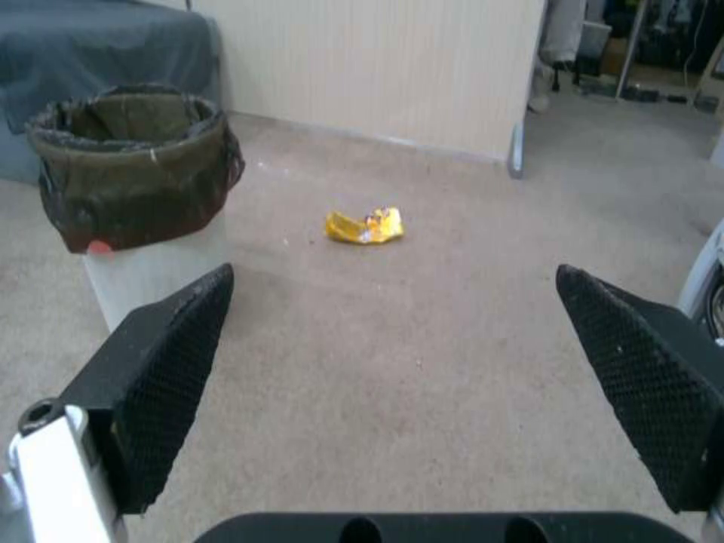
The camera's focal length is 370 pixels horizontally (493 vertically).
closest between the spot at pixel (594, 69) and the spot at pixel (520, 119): spot at pixel (520, 119)
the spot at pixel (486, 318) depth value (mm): 714
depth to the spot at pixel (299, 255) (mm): 828
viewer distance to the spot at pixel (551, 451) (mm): 503
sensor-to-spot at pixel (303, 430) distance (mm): 495
